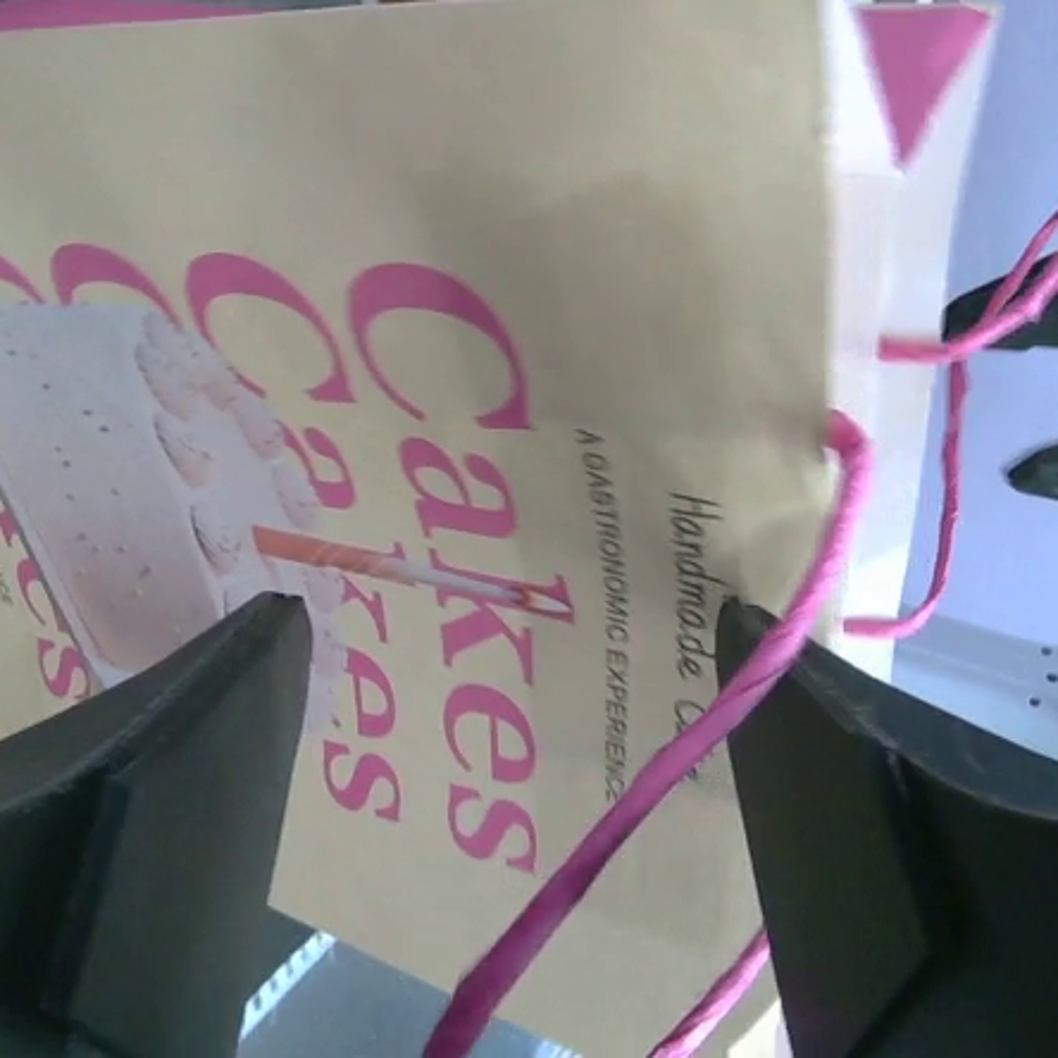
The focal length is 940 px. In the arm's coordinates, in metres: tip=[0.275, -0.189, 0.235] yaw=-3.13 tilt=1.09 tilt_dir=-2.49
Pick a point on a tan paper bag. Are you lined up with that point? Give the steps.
Tan paper bag: at (663, 177)
Where the gripper would land if it went straight down: (20, 469)
Offset right in the picture ≈ -0.006 m, after correcting for the viewing angle (in raw pixels, the point is right of the landing spot)
Offset up in the picture ≈ 0.065 m
Picture right, in the arm's axes = (cos(yaw), sin(yaw)) = (cos(-3.13), sin(-3.13)) = (-1.000, -0.012)
Picture up, in the arm's axes = (-sin(yaw), cos(yaw)) = (0.012, -1.000)
Move = offset right × picture right + offset up × picture up = -0.006 × (-1.000, -0.012) + 0.065 × (0.012, -1.000) = (0.007, -0.065) m
New position = tip + move = (0.275, -0.189) + (0.007, -0.065) = (0.282, -0.254) m
Length of the move = √(0.007² + (-0.065)²) = 0.065 m
Lined up (within 0.02 m)? 0.065 ≥ 0.02, so no
